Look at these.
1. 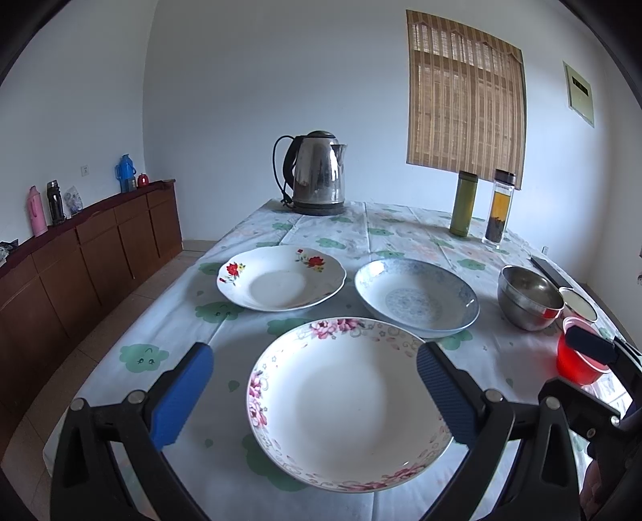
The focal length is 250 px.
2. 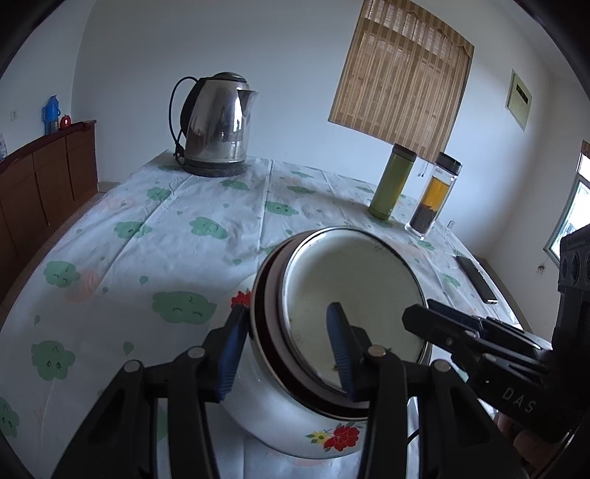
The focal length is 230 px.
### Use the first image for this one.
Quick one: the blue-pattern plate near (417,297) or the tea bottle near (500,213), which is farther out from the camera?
Looks like the tea bottle.

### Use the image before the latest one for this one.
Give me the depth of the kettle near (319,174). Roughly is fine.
Close to 66 centimeters.

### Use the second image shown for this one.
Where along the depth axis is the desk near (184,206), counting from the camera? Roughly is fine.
Around 35 centimeters.

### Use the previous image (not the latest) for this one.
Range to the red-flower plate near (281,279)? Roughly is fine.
It's 37 centimeters away.

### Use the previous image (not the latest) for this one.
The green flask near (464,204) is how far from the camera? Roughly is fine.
Somewhere near 57 centimeters.

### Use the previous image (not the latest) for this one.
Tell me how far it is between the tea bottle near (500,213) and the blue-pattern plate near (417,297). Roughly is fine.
Straight line: 45 centimeters.

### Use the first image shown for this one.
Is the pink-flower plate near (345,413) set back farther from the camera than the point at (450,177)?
no

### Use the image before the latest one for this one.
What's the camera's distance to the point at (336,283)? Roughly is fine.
About 32 centimeters.

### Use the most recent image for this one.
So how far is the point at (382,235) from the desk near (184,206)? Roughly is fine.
Around 38 centimeters.

